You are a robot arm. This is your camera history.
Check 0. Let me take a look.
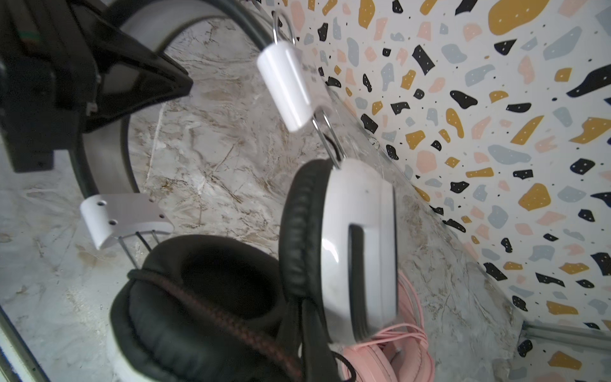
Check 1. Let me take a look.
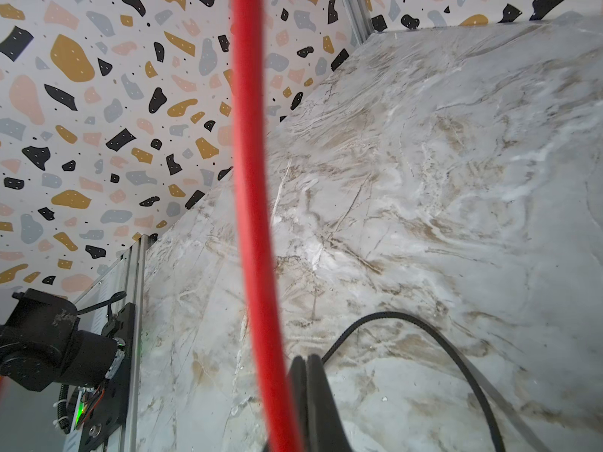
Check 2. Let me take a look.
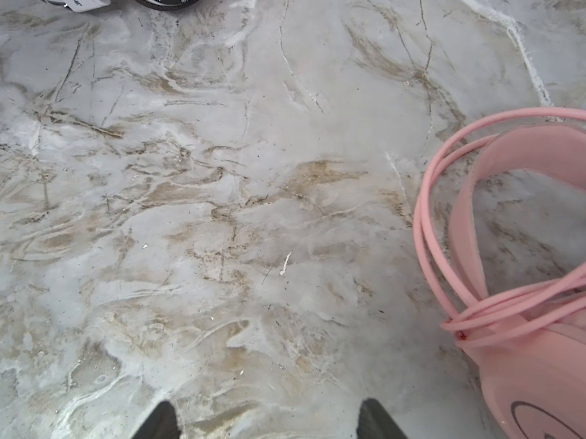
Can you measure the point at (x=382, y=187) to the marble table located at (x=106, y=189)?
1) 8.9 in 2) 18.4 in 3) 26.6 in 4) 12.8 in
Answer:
1)
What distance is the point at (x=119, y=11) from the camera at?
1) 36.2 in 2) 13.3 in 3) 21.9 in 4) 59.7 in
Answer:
2)
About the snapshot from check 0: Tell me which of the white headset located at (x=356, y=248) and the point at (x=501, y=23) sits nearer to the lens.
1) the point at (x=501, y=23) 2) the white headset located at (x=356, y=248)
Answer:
2)
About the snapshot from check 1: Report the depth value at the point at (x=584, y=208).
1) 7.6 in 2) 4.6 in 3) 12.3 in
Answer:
1)
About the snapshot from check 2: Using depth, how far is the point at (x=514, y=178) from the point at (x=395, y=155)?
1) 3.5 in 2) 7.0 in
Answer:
1)
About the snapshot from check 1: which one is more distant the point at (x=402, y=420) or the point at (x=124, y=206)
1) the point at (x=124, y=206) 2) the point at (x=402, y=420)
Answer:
1)
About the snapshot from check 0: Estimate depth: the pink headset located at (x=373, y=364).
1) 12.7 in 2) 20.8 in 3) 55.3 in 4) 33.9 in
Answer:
1)
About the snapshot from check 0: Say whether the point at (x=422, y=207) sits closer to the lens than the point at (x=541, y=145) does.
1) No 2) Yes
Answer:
1)
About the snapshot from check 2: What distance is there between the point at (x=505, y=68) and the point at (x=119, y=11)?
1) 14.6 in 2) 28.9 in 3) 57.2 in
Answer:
1)
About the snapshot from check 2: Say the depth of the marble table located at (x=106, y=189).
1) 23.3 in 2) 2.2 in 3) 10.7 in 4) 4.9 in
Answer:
3)
